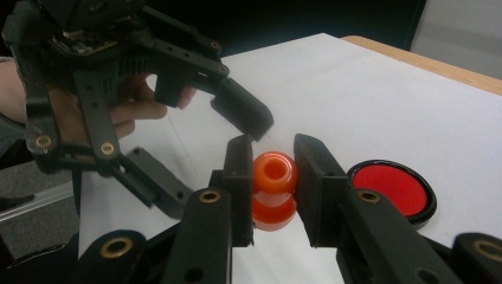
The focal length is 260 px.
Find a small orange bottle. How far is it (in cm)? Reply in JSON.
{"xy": [276, 168], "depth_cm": 9.4}
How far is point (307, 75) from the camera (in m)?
0.415
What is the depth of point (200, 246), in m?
0.050
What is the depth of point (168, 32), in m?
0.160
